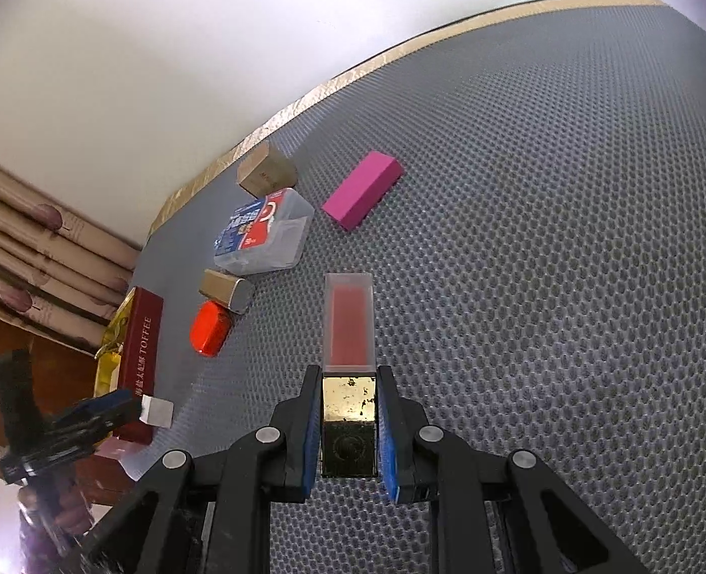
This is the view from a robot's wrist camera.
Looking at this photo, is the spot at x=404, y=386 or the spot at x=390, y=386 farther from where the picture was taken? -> Looks like the spot at x=404, y=386.
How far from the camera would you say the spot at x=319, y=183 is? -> Approximately 29.0 centimetres.
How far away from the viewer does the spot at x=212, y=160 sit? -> The depth is 57.9 centimetres.
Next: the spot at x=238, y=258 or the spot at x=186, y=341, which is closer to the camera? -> It's the spot at x=238, y=258.
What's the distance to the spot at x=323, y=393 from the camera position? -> It's roughly 10.3 centimetres from the lens.
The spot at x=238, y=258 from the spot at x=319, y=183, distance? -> Around 10.5 centimetres, point to point.
